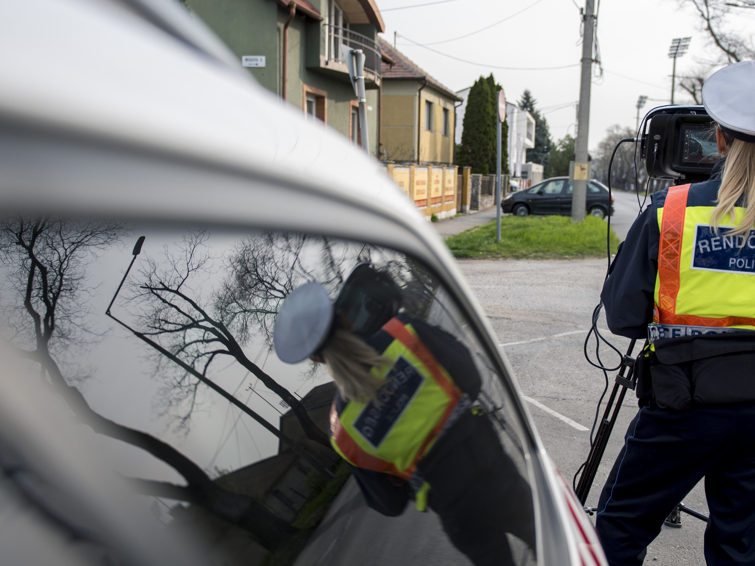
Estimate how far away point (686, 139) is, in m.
2.502
